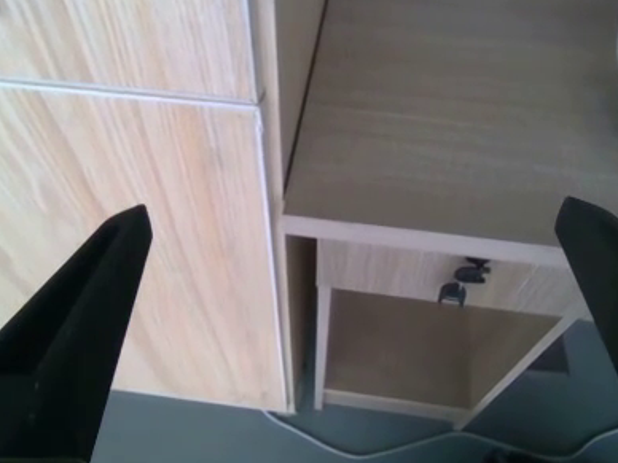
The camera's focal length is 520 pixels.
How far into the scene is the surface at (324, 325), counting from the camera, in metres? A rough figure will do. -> 0.67
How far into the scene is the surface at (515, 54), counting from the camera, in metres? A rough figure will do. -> 0.55
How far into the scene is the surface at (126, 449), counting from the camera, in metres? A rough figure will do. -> 0.98
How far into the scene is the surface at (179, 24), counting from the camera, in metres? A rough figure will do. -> 0.30
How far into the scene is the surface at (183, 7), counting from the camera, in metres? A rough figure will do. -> 0.29
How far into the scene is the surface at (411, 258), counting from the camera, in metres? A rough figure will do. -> 0.47
